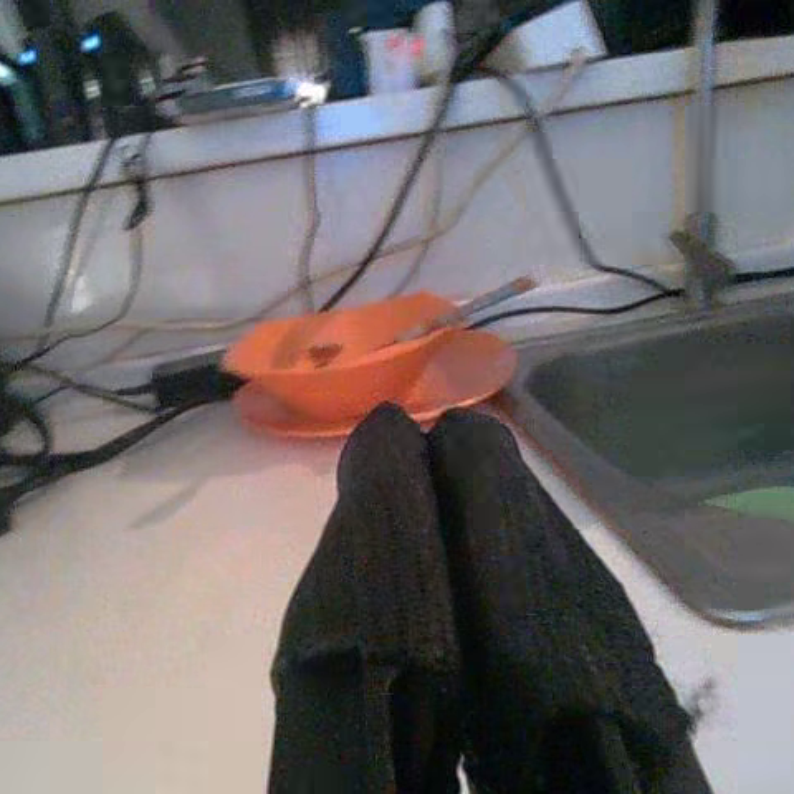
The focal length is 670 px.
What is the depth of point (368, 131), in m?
0.596
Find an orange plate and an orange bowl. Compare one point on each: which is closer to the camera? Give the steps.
Orange plate: pixel (472, 368), depth ≈ 53.8 cm
Orange bowl: pixel (373, 371), depth ≈ 43.2 cm
Depths: 43.2 < 53.8
Answer: orange bowl
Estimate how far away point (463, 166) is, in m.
0.621
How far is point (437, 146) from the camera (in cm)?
61.2
